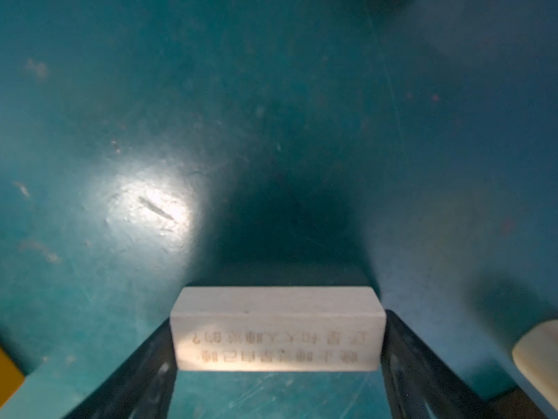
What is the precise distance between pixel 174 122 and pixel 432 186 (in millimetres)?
90

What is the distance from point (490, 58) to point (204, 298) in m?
0.119

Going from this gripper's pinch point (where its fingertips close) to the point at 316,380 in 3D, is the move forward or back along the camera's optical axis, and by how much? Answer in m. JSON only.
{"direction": "forward", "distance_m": 0.018}

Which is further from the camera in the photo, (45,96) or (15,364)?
(15,364)

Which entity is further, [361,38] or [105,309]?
[105,309]

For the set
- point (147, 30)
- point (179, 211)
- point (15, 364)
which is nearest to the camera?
point (147, 30)

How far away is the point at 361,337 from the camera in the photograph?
86mm

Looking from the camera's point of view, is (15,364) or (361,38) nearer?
(361,38)

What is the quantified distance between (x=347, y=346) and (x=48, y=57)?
0.130m

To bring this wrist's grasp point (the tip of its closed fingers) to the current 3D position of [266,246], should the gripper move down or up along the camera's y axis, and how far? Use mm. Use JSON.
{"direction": "up", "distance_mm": 31}

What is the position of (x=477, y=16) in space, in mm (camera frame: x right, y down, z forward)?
(57, -52, 65)

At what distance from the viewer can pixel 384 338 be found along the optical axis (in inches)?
3.68

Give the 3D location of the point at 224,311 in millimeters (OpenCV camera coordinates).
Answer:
(-19, 33, 83)

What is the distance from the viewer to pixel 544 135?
78 mm

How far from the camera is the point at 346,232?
89 millimetres

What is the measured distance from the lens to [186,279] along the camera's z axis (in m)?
0.095

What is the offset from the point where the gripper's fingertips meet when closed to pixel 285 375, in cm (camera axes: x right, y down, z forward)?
(0.6, 2.8, 1.7)

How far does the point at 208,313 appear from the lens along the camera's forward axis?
8.3 centimetres

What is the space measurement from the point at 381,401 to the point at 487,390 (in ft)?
0.160

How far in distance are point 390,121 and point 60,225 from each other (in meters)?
0.122

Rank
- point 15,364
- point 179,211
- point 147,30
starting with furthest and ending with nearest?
point 15,364, point 179,211, point 147,30

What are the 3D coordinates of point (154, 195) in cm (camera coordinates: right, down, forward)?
(-4.5, -0.5, 8.3)

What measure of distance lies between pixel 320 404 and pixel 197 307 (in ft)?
0.271

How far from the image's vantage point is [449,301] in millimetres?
101

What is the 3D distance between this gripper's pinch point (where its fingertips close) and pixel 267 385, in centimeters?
3.8

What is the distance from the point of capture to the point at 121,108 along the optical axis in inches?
2.85

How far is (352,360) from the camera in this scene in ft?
0.291
